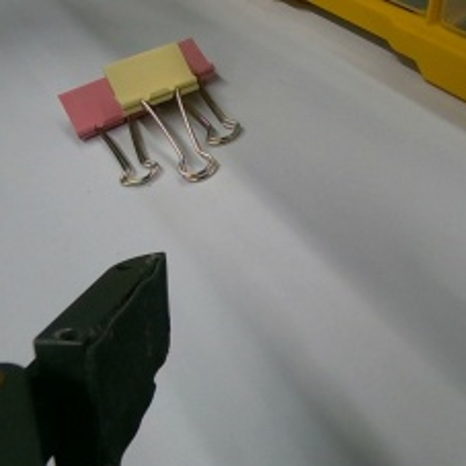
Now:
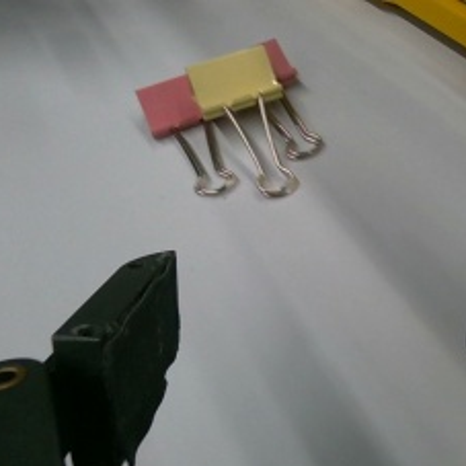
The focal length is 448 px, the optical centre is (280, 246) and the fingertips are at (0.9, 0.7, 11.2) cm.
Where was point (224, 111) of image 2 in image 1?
[143, 106]
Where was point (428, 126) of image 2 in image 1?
[339, 104]
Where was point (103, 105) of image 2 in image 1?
[28, 113]
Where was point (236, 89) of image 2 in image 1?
[152, 84]
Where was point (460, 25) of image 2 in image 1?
[362, 12]
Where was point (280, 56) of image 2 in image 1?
[196, 53]
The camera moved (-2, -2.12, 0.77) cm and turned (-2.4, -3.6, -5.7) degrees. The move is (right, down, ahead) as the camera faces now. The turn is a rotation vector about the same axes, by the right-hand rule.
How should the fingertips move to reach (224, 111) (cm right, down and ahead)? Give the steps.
In image 1: (143, 106)
Lens distortion: small
Without the rotation = (143, 106) rotated by (2.4, 3.6, 5.7) degrees = (187, 76)
Parallax in x = 187 - 224 = -37 px
Pixels from centre = 187 - 280 = -93 px
Depth = (focal length * move right - pixels from centre * move ahead) / parallax = (448 * (-2) - (-93) * 0.77) / (-37) = (-896 - (-71.61)) / (-37) = -824.39 / (-37) = 22.3 cm
Right of the camera = (x - centre x) * depth / focal length = (224 - 280) * 22.3 / 448 = -2.8 cm
Down from the camera = (y - centre y) * depth / focal length = (111 - 246) * 22.3 / 448 = -6.7 cm
From the fingertips = (right, down, depth) - fingertips = (-2.8, -6.7, 22.3) - (0.9, 0.7, 11.2) = (-3.7, -7.4, 11.1) cm
Between the fingers? no
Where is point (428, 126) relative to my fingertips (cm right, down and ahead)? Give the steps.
In image 1: (339, 104)
Lens distortion: small
Without the rotation = (339, 104) rotated by (2.4, 3.6, 5.7) degrees = (384, 90)
Parallax in x = 384 - 428 = -44 px
Pixels from centre = 384 - 280 = 104 px
Depth = (focal length * move right - pixels from centre * move ahead) / parallax = (448 * (-2) - 104 * 0.77) / (-44) = (-896 - 80.08) / (-44) = -976.08 / (-44) = 22.2 cm
Right of the camera = (x - centre x) * depth / focal length = (428 - 280) * 22.2 / 448 = 7.3 cm
Down from the camera = (y - centre y) * depth / focal length = (126 - 246) * 22.2 / 448 = -5.9 cm
From the fingertips = (right, down, depth) - fingertips = (7.3, -5.9, 22.2) - (0.9, 0.7, 11.2) = (6.4, -6.6, 11.0) cm
Between the fingers? no
